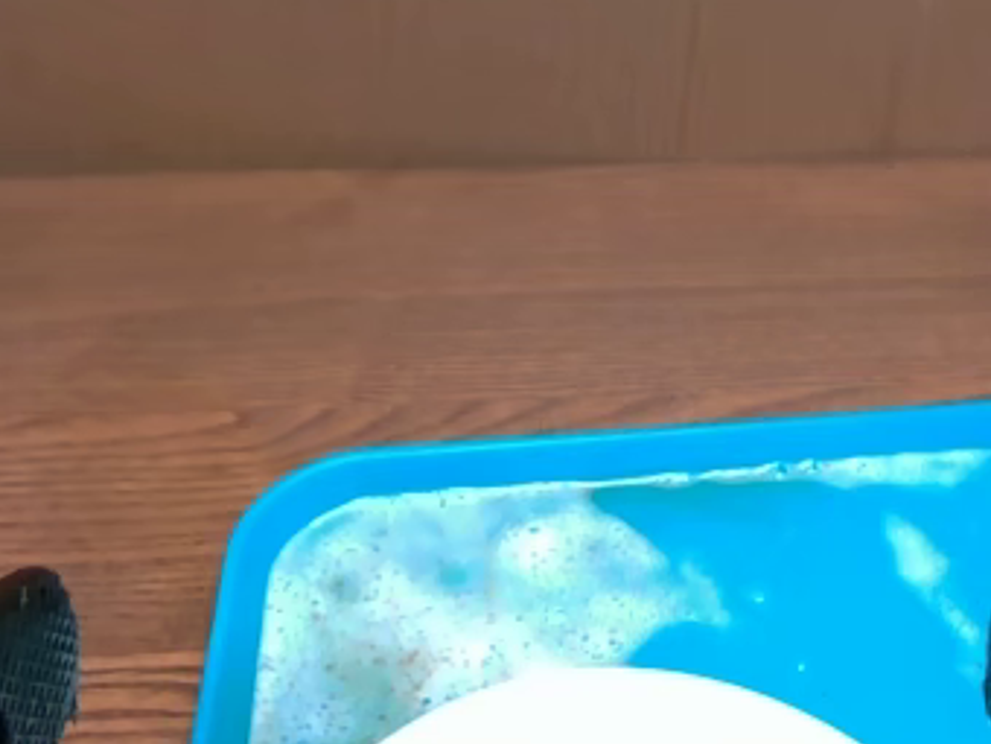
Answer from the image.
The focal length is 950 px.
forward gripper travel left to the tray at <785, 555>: 18.1 centimetres
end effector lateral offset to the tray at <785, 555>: right 8.5 centimetres
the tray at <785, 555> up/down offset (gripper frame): down 15.5 centimetres
